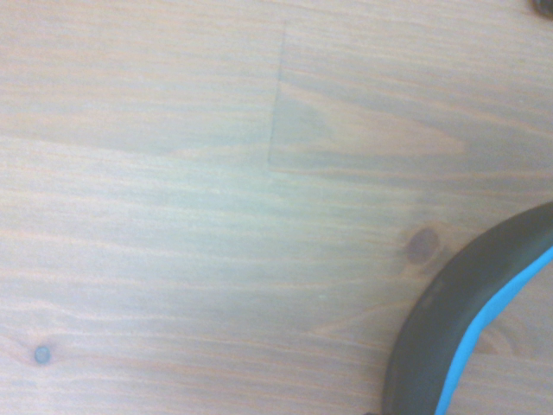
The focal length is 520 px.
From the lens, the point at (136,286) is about 15.3 centimeters away.
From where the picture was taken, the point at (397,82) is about 15.8 centimeters away.
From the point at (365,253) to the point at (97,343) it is 8.2 centimeters.
